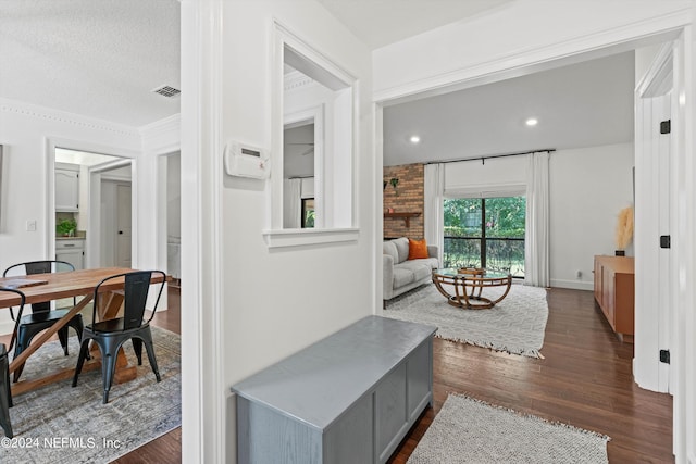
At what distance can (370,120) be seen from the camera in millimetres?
2389

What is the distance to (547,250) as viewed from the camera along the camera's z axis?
235 inches

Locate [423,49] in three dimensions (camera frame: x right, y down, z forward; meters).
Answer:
(0.50, -1.20, 2.17)

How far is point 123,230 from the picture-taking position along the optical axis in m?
6.47

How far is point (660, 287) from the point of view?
7.39ft

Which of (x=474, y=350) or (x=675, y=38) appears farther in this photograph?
(x=474, y=350)

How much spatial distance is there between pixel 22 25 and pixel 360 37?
2154 mm

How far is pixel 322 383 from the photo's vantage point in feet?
4.65

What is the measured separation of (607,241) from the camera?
5.61 m

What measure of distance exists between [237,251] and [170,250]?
616cm

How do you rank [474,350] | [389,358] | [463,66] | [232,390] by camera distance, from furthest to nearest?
[474,350], [463,66], [389,358], [232,390]

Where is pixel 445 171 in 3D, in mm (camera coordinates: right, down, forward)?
(2063, -1291, 6996)

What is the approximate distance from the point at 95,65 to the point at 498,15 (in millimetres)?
2999

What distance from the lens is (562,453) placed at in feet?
5.43

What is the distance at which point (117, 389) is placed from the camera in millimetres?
2295

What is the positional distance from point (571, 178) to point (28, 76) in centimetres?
735

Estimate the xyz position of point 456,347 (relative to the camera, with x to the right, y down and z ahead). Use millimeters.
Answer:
(1011, 1077, 3084)

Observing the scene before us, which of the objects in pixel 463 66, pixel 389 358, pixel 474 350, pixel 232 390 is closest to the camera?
pixel 232 390

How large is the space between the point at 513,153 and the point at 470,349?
179 inches

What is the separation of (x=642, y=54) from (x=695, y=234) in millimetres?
1609

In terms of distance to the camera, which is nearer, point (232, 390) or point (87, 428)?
point (232, 390)

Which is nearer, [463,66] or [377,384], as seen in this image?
[377,384]

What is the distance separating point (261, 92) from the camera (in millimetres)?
1528
